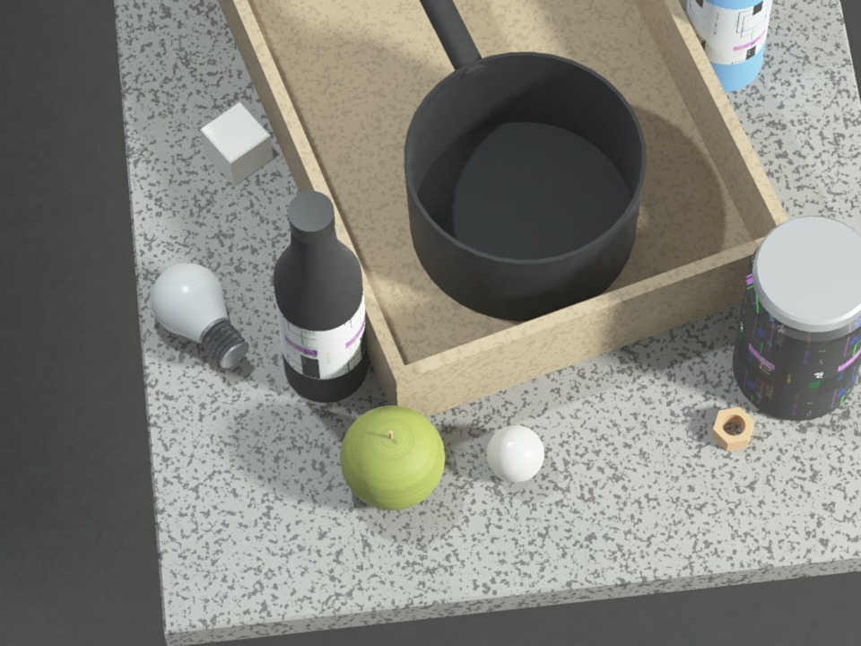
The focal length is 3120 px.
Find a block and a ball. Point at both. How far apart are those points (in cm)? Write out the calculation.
Block: pixel (237, 144), depth ≈ 226.0 cm
Ball: pixel (515, 453), depth ≈ 214.8 cm
Gap across the image ≈ 29.6 cm
Depth gap = 226.0 − 214.8 = 11.2 cm
Straight-line distance = √(gap across the image² + depth gap²) = √(29.6² + 11.2²) = 31.6 cm
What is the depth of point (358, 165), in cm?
229.0
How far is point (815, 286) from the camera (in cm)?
207.2
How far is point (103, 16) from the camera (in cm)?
312.3
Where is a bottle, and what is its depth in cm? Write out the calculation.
Position in the image: (320, 305)
Opposite edges: (275, 300), (363, 293)
Size in the image = √((363 − 275)² + (300 − 293)²) = 88 px
True size ≈ 5.9 cm
Depth = focal length × true size ÷ size in the image = 3120 × 5.9 ÷ 88 = 209.2 cm
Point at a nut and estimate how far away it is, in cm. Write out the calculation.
Position in the image: (736, 418)
Opposite edges: (726, 449), (739, 406)
Size in the image = √((739 − 726)² + (449 − 406)²) = 45 px
True size ≈ 3.3 cm
Depth = focal length × true size ÷ size in the image = 3120 × 3.3 ÷ 45 = 228.8 cm
